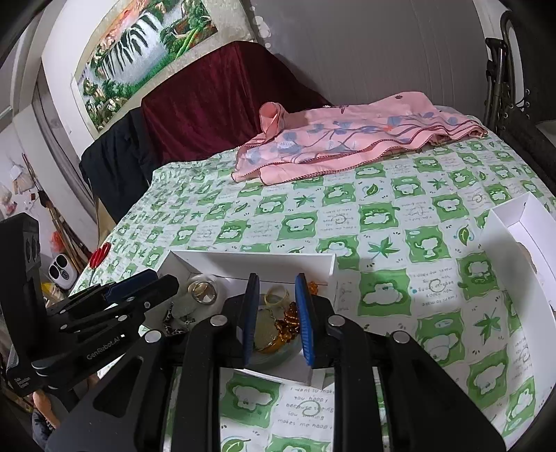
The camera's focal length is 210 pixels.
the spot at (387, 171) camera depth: 10.5 in.
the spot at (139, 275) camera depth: 6.7 in.
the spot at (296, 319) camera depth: 5.6 in.
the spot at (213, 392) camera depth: 1.8 in.
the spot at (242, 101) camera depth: 17.9 in.
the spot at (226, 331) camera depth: 2.9 in.
